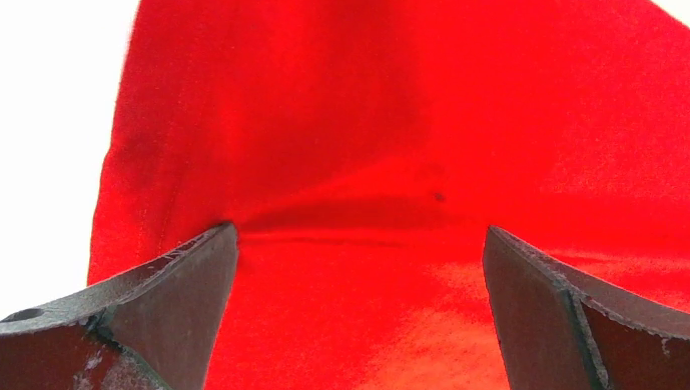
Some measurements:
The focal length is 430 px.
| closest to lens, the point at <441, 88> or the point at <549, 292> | the point at <549, 292> |
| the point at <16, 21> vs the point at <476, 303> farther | the point at <476, 303> |
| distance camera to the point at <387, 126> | 14 cm |
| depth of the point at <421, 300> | 19 cm |
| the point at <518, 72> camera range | 15 cm |
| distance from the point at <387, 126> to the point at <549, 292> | 7 cm |
